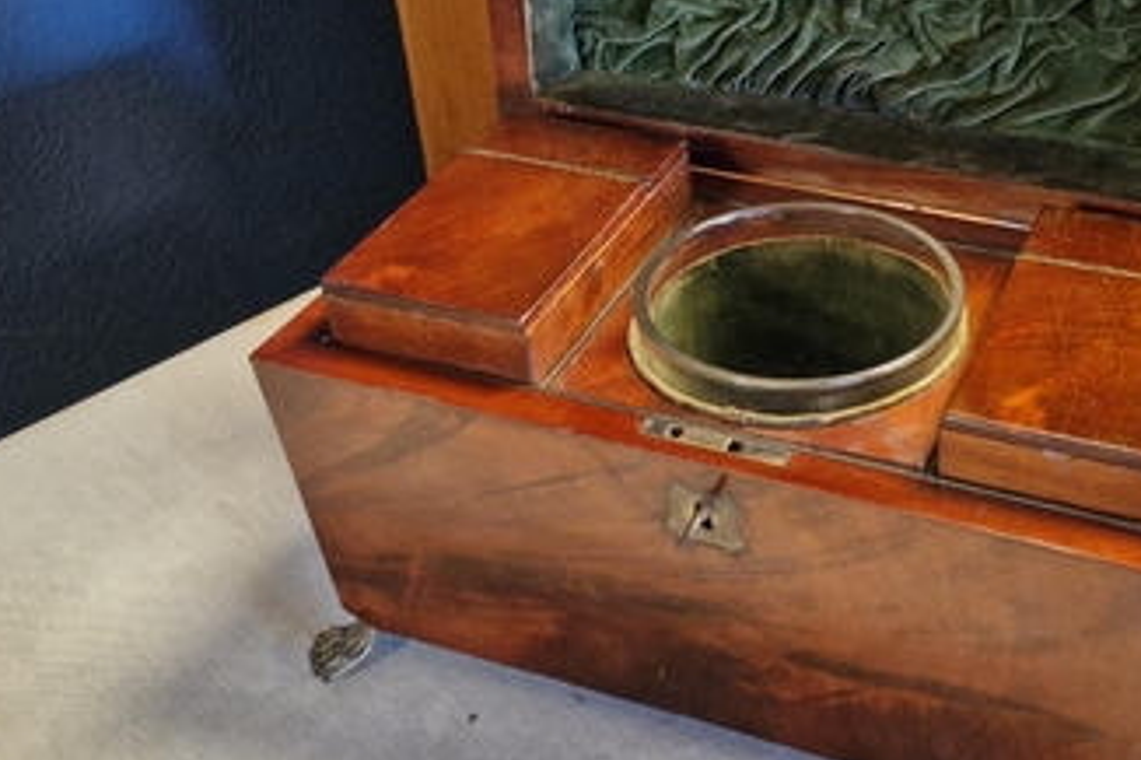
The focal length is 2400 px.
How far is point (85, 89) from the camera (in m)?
0.994
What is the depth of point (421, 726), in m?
0.838
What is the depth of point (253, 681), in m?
0.853
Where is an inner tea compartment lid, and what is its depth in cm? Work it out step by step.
Location: (512, 246)
Edges: (341, 341), (687, 152)
Size in the image = sqrt((687 - 341)**2 + (341 - 152)**2) = 394 px
Actual size ~ 13.0 cm
Depth = focal length * actual size / size in the image = 2400 * 13.0 / 394 = 79.2 cm
